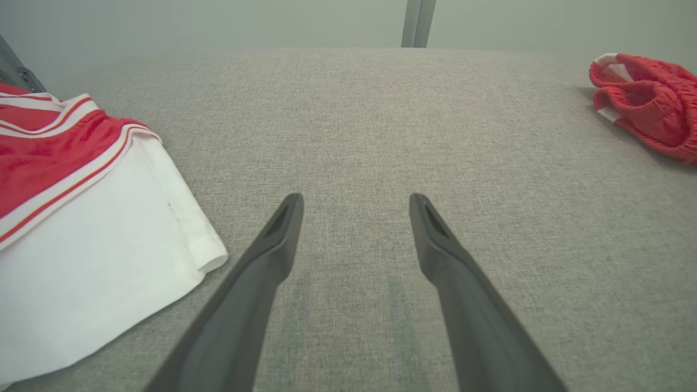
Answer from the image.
**Question:** What's the camera depth reading for the spot at pixel (568, 59)? Answer in centimetres. Tell me briefly.
**Answer:** Approximately 31.8 centimetres.

**Question:** What's the depth to the spot at pixel (59, 84)? Answer in centimetres. Tell me briefly.
**Answer:** Depth: 26.2 centimetres.

**Question:** Checking: how far is the spot at pixel (241, 297) from my camera right now? Answer in centimetres. Tell me briefly.
**Answer:** Estimated at 6.7 centimetres.

**Question:** What distance separates the spot at pixel (313, 88) from the camera? Answer in centimetres. Tell me briefly.
**Answer:** That's 25.5 centimetres.

**Question:** Give me the range from the camera to the spot at pixel (127, 111). Answer in centimetres. Tell me briefly.
**Answer:** I'd say 22.5 centimetres.

**Question:** What's the distance to the spot at pixel (467, 77) from the camera position? Answer in centimetres. Tell me briefly.
**Answer:** Roughly 27.6 centimetres from the viewpoint.

**Question:** What's the camera's distance to the spot at pixel (372, 324)? Answer in centimetres. Tell me briefly.
**Answer:** It's about 12.4 centimetres away.

